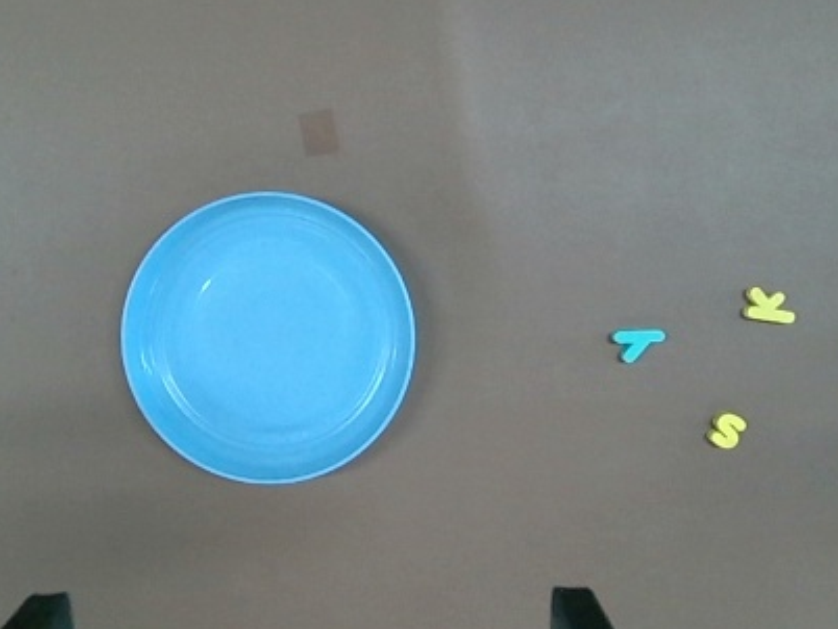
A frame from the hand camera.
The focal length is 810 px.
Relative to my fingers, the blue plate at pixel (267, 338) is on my left.
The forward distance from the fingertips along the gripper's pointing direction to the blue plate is 401 millimetres.
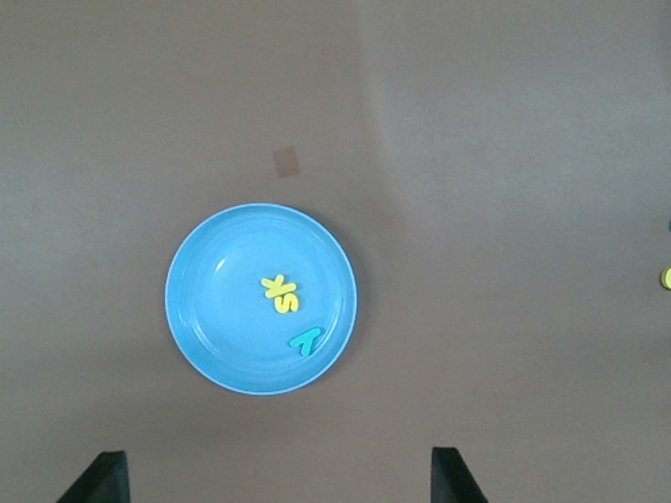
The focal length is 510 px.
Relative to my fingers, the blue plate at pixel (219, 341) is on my left.
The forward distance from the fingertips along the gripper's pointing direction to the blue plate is 382 millimetres.
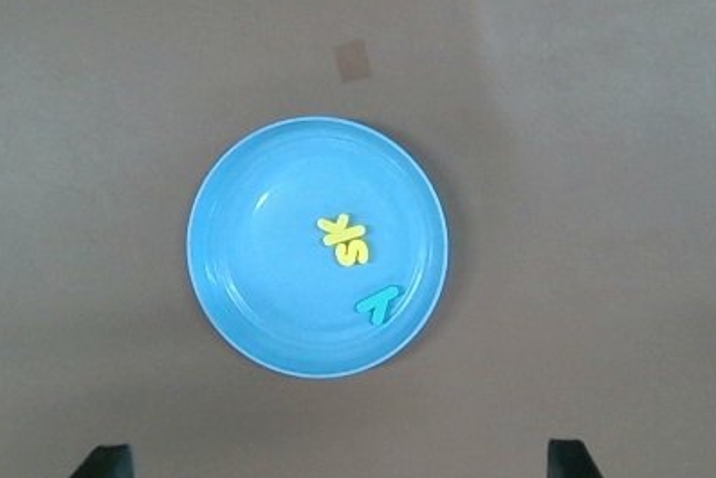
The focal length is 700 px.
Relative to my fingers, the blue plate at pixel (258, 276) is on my left.
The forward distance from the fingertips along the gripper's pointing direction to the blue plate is 384 millimetres.
